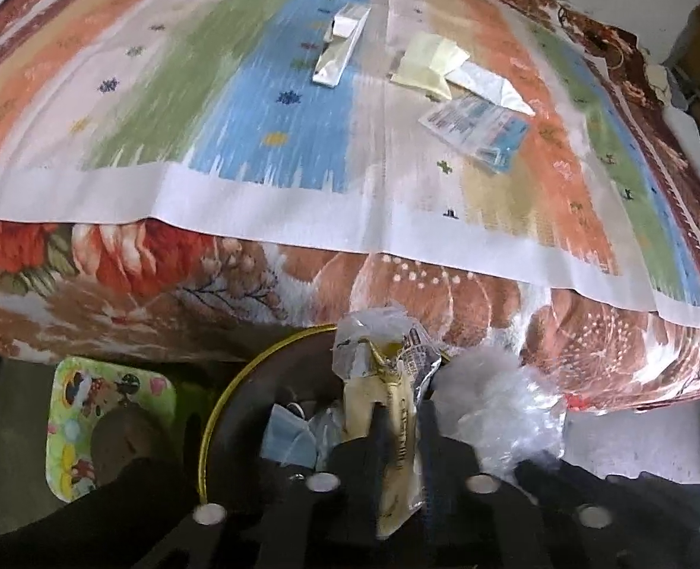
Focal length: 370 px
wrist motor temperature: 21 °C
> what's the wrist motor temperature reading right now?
21 °c
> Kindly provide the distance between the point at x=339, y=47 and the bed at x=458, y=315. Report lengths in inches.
Roughly 10.0in.
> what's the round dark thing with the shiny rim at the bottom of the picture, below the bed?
a trash bin
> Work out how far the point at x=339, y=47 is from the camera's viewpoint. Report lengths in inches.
That's 10.8in.
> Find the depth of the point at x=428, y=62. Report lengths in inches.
I'd say 12.6in.
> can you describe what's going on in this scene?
a gripper is holding a crumpled wrapper over a dark round bin that already has some trash in it. behind it is a bed with a colorful striped cover over a floral blanket, with a few more wrappers lying on top. a small green stool or mat with cartoon characters sits at the lower left.
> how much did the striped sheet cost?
i can't tell what the striped sheet cost from a photo.
